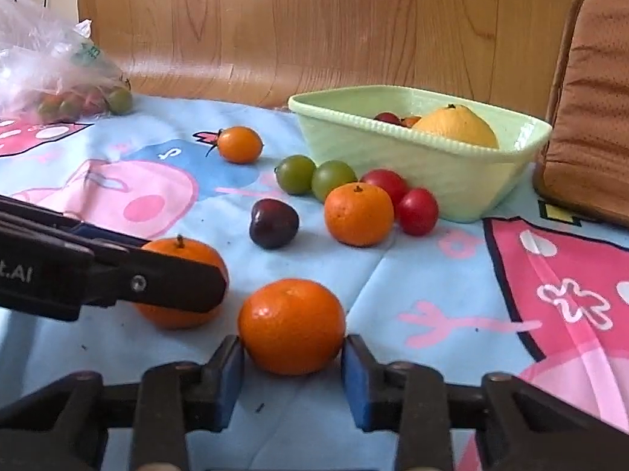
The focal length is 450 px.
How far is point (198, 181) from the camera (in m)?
0.321
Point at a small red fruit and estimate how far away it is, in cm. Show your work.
Position in the image: (416, 214)
Endpoints: (417, 188), (417, 236)
Apparent size = 236 - 188 = 48 px
Actual size ≈ 2.8 cm
Distance = focal length × actual size / apparent size = 450 × 2.8 / 48 = 26.2 cm
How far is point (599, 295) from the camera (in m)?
0.201
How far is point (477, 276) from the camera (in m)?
0.219
